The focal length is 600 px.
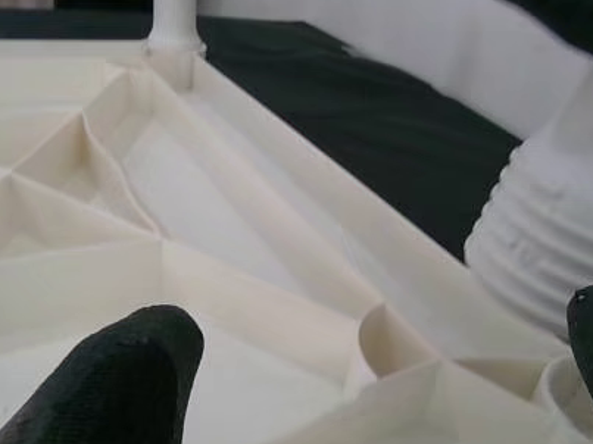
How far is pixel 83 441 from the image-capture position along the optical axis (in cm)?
6.7

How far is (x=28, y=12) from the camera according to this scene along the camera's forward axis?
0.645 meters

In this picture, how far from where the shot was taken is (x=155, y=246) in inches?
8.99

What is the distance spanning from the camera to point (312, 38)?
2.777 ft

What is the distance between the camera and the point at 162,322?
9.3 centimetres

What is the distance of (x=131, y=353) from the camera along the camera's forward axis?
0.081 metres

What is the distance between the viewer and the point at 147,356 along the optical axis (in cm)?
8.4

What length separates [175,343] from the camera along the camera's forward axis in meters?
0.092
